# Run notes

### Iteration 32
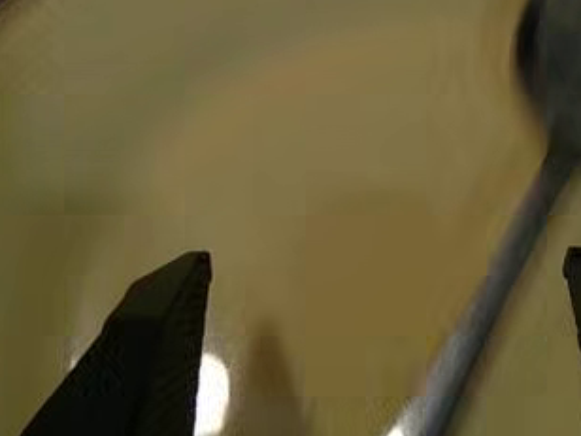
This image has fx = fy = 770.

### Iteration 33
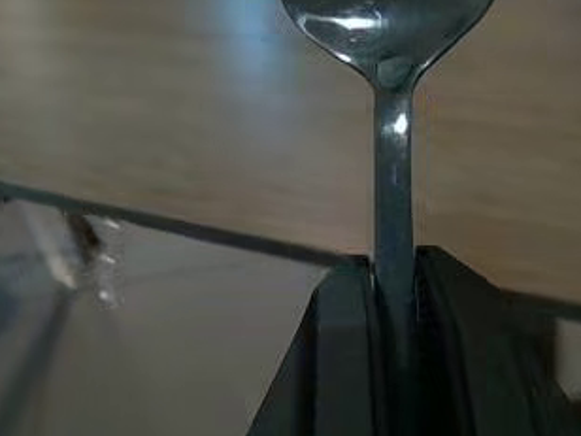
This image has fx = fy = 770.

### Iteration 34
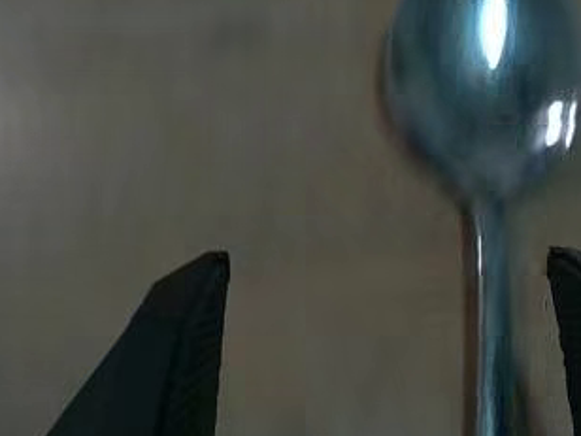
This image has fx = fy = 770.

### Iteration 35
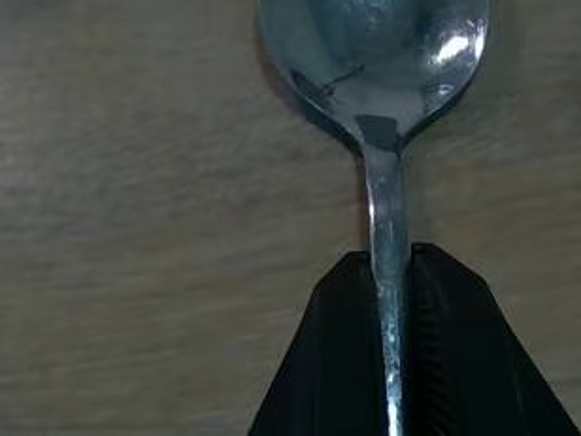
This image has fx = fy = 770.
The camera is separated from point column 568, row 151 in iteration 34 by 5.4 inches.
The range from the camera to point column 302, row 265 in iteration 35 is 4.3 inches.
